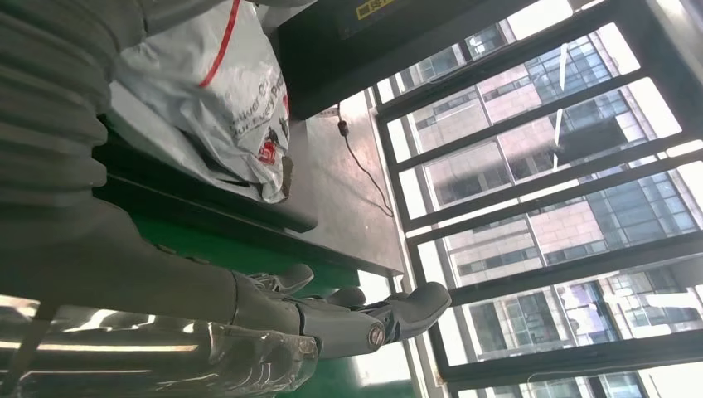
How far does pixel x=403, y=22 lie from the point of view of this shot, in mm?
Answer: 395 mm
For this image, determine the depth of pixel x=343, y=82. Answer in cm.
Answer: 42.3 cm
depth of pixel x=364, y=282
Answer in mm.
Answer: 655 mm
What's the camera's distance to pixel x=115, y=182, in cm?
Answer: 25.9 cm
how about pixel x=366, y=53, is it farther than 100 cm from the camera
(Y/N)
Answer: N
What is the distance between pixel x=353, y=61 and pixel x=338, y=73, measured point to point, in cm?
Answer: 2.2 cm
